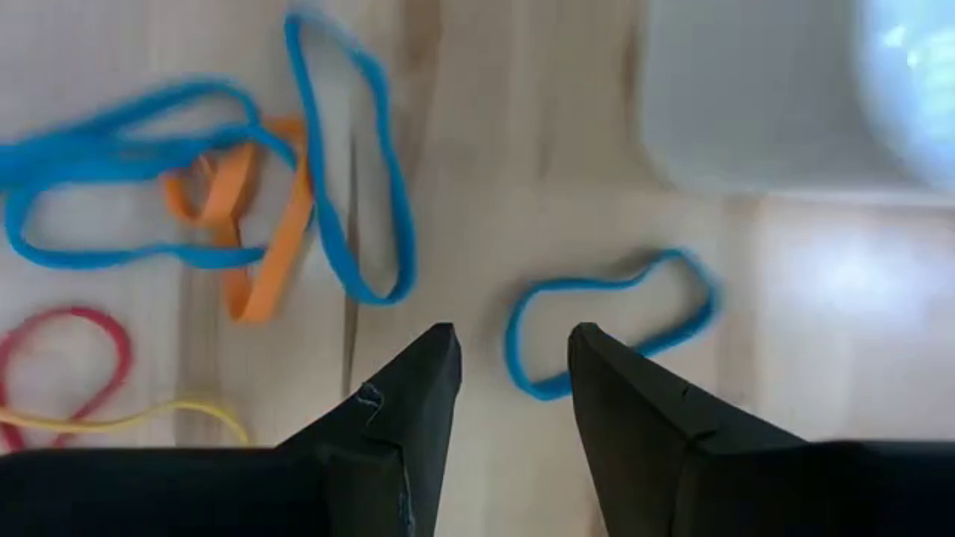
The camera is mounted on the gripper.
I need to move sideways to line up with the white basket at 793,90, and the move is 0.046 metres to the right.
To face the white basket at 793,90 head-on, the arm should shift in its camera frame up.
